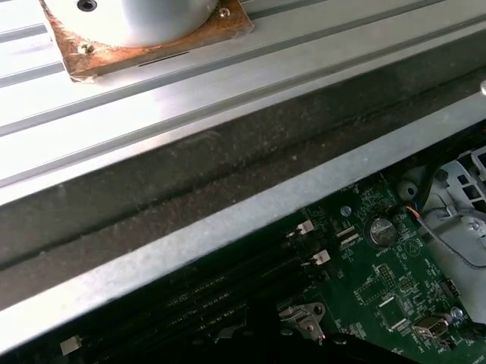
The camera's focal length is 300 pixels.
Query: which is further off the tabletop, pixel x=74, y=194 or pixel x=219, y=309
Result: Pixel x=74, y=194.
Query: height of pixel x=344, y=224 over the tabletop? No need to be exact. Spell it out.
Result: Eighteen millimetres.
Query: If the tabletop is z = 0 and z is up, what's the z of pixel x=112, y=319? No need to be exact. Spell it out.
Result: Twenty-two millimetres.
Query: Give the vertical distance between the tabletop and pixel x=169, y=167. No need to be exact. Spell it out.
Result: One hundred sixty-eight millimetres.
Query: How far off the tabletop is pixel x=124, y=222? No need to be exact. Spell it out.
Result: One hundred sixty-eight millimetres.
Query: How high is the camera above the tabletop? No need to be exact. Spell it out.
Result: Two hundred twelve millimetres.
